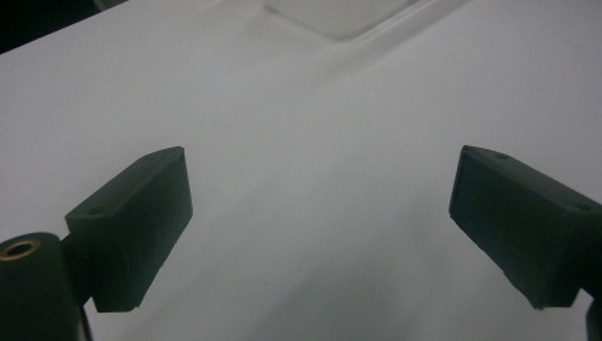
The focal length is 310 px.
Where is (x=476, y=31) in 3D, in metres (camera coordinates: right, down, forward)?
(0.129, -0.102, 0.226)

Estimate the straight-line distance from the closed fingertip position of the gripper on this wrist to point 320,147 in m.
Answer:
0.067

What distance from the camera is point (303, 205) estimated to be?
0.150m

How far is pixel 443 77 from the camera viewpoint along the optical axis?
197 mm

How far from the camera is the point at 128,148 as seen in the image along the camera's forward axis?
200 millimetres

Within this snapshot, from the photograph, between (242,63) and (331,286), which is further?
(242,63)

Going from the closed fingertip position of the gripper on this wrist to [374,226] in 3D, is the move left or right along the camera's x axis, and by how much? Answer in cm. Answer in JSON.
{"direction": "right", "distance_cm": 2.8}

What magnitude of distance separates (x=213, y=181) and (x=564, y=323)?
0.159 m

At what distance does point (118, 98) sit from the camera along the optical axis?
0.800 feet

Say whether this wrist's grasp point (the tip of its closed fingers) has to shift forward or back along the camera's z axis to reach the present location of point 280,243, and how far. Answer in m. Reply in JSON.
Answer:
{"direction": "forward", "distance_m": 0.031}

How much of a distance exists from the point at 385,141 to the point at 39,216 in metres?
0.199

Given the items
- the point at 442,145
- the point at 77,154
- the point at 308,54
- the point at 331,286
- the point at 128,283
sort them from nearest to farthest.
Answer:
the point at 128,283
the point at 331,286
the point at 442,145
the point at 77,154
the point at 308,54

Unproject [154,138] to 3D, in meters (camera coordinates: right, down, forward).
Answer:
(-0.097, -0.021, 0.202)

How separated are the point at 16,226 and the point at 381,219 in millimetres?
197

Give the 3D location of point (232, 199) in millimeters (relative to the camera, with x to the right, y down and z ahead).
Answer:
(-36, 15, 159)

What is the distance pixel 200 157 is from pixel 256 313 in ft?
0.326

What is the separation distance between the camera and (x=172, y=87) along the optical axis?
242 mm

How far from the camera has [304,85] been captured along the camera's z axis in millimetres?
215

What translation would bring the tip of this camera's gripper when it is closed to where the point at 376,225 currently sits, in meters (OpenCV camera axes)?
(0.029, 0.029, 0.030)

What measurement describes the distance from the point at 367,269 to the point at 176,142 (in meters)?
0.140

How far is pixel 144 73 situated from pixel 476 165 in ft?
0.889

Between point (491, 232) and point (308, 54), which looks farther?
point (308, 54)

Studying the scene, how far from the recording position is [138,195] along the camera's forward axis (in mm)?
76

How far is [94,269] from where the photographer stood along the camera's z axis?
2.69 inches

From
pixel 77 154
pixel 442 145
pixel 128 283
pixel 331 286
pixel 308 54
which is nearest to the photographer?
pixel 128 283

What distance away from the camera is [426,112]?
7.03 inches

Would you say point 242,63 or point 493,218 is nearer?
point 493,218
